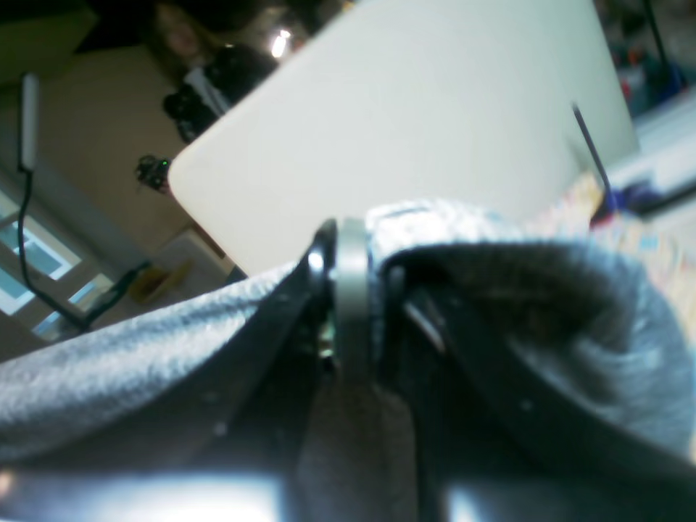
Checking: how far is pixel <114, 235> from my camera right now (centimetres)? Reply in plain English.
From the lens, pixel <114, 235> is about 372.9 cm away.

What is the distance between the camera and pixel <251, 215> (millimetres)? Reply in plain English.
Pixel <251, 215> is at a depth of 790 mm.

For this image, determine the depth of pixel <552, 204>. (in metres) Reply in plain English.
Pixel <552, 204> lies at roughly 0.687 m from the camera.

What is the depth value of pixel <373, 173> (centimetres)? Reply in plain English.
The depth of pixel <373, 173> is 72.2 cm.

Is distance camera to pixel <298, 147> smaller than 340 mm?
no

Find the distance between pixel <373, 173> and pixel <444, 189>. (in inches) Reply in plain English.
The segment joining pixel <373, 173> and pixel <444, 189> has a length of 5.3 in.

